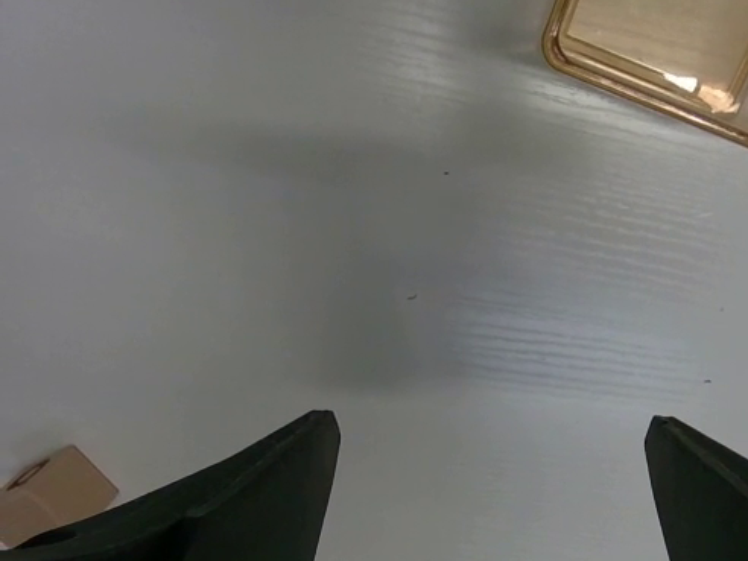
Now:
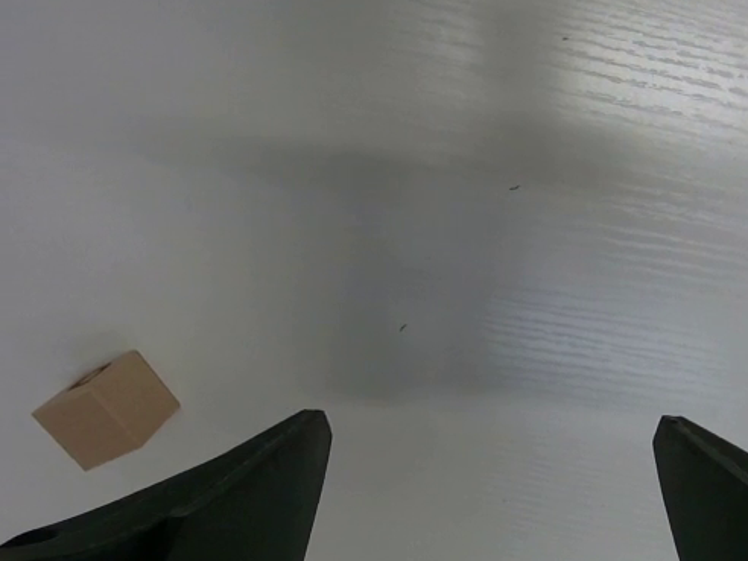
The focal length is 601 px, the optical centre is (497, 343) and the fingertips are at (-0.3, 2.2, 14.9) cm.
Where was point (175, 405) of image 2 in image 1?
[114, 491]
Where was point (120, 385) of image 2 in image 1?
[57, 482]
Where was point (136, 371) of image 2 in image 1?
[73, 466]
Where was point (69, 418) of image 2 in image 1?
[6, 519]
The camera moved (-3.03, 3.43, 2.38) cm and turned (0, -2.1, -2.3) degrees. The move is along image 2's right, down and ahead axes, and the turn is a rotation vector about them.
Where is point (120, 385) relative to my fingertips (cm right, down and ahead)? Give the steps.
In image 1: (57, 482)
Lens distortion: small
Without the rotation = (57, 482) rotated by (0, 2.1, 2.3) degrees = (85, 462)
Disparity in y = 462 − 385 = 77 px
Pixels from centre = 462 − 343 = 119 px
Depth = (focal length × move down − pixels from centre × move ahead) / disparity = (601 × 3.43 − 119 × 2.38) / 77 = (2061.43 − 283.22) / 77 = 1778.21 / 77 = 23.1 cm
Right of the camera ≈ -14.7 cm
Down from the camera ≈ 1.6 cm
Offset = (right, down, depth) − fingertips = (-14.7, 1.6, 23.1) − (-0.3, 2.2, 14.9) = (-14.4, -0.6, 8.2) cm
Would the fingertips close on that exact spot? no
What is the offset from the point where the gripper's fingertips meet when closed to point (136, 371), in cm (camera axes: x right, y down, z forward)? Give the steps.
In image 1: (73, 466)
Lens distortion: small
Without the rotation = (73, 466) rotated by (0, 2.1, 2.3) degrees = (101, 447)
Disparity in y = 447 − 371 = 76 px
Pixels from centre = 447 − 343 = 104 px
Depth = (focal length × move down − pixels from centre × move ahead) / disparity = (601 × 3.43 − 104 × 2.38) / 76 = (2061.43 − 247.52) / 76 = 1813.91 / 76 = 23.9 cm
Right of the camera ≈ -14.6 cm
Down from the camera ≈ 1.1 cm
Offset = (right, down, depth) − fingertips = (-14.6, 1.1, 23.9) − (-0.3, 2.2, 14.9) = (-14.3, -1.1, 9.0) cm
Would the fingertips close on that exact spot? no
